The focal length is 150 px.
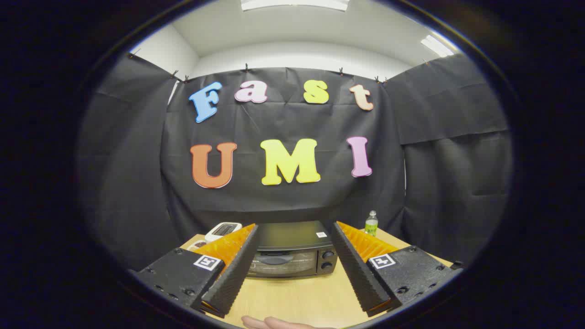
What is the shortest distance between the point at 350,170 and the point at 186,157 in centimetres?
107.5

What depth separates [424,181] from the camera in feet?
2.490

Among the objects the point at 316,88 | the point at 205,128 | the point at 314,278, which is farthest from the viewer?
the point at 316,88

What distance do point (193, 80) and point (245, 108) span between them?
0.794 meters

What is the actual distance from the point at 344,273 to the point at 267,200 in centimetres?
58.1

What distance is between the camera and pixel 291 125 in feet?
3.139

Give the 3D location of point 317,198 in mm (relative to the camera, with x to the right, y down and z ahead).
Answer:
(124, 187, 839)

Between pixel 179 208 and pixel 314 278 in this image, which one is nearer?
pixel 314 278

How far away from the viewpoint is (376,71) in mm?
1151

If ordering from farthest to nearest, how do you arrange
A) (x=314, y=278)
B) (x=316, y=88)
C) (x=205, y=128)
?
(x=316, y=88)
(x=205, y=128)
(x=314, y=278)

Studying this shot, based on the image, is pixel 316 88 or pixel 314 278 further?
pixel 316 88

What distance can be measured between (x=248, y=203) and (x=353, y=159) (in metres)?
0.711

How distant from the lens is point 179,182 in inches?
29.19

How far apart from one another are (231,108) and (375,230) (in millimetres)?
1217

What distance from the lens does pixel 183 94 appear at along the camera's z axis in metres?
0.866

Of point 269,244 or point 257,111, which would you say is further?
point 257,111

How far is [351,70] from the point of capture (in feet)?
3.771

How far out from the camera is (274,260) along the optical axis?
0.321 metres

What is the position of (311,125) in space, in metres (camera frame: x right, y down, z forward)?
(0.101, -0.350, 0.978)

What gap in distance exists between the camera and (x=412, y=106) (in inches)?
32.67

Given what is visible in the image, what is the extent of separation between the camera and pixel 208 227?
73.5 centimetres

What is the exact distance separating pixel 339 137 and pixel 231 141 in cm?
71.0

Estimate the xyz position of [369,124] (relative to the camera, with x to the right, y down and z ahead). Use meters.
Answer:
(0.556, -0.407, 0.998)
